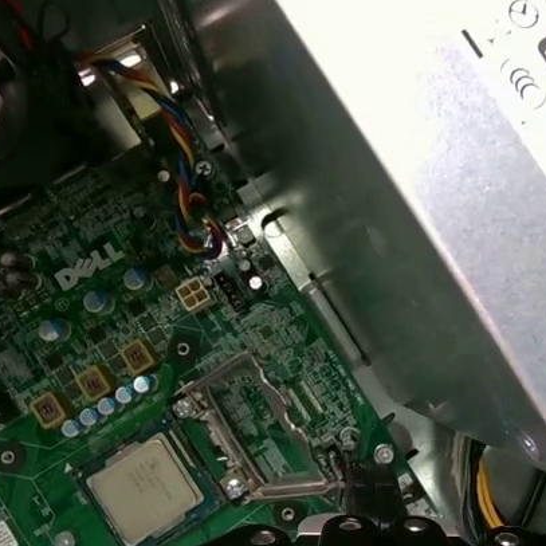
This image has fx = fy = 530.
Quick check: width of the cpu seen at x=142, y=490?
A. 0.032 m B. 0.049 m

A. 0.032 m

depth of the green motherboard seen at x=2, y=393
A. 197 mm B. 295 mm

A. 197 mm

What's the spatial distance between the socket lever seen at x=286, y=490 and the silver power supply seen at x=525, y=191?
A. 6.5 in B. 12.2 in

A. 6.5 in

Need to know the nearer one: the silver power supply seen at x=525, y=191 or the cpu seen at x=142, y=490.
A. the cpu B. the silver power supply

B. the silver power supply

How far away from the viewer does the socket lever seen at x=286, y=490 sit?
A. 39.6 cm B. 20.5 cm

B. 20.5 cm

